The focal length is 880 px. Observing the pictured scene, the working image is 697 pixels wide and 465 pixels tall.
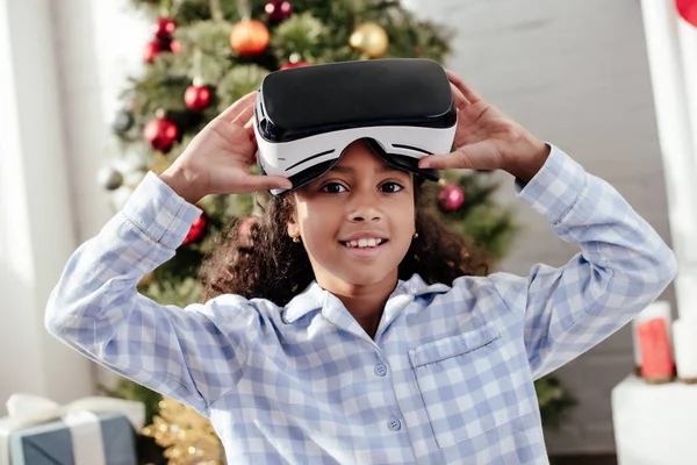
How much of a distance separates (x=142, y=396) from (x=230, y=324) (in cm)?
110

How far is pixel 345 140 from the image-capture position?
1.03m

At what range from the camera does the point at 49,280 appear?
8.43 feet

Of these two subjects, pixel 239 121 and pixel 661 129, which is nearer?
pixel 239 121

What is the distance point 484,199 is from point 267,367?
1.06 m

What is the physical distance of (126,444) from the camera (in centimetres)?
206

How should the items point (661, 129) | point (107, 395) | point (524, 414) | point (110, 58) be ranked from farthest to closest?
point (110, 58) > point (107, 395) > point (661, 129) > point (524, 414)

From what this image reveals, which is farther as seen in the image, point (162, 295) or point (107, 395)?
point (107, 395)

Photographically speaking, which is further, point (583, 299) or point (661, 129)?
point (661, 129)

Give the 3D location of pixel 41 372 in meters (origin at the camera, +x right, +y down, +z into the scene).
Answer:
(-0.88, 0.40, 2.50)

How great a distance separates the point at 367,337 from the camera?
110cm

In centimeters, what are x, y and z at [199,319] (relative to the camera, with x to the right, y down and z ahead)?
(-19, 11, 110)

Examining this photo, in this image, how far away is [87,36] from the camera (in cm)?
276

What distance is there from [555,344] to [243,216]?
2.06 feet

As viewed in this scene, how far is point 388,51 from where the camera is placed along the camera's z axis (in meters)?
2.00

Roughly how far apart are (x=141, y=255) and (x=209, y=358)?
16 centimetres

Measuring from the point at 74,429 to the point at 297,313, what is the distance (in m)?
1.04

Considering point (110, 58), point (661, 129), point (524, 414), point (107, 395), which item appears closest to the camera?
point (524, 414)

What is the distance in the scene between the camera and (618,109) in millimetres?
2340

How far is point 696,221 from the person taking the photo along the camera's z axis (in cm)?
187

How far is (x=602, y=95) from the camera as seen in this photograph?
2354 mm

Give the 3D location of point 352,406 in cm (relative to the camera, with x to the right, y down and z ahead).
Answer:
(0, 21, 106)

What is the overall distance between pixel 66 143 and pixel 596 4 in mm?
1647
